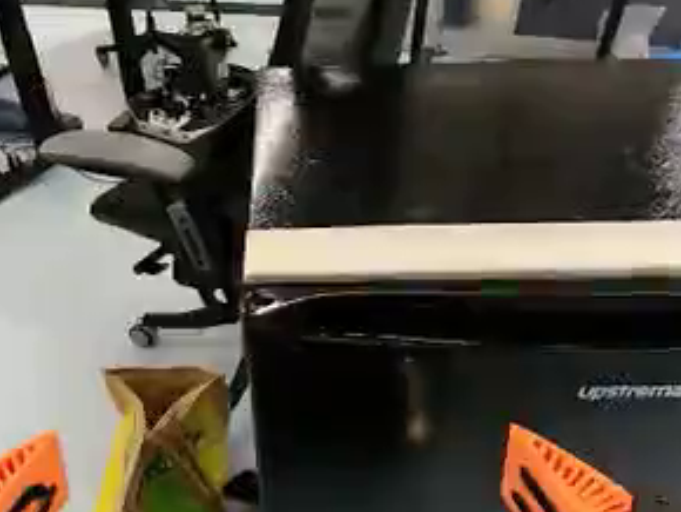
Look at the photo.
Measured from the camera, the whole fridge at (468, 137) is 485 mm away.
Relative to the camera, the pale strip at (588, 250) sits at a depth of 352 mm.
In this image, the depth of the point at (285, 484) is roughly 380 mm.
The estimated distance from the point at (456, 468) to the whole fridge at (468, 137) is 263 mm.
As for the point at (193, 254) and the point at (341, 73), the farther away is the point at (193, 254).
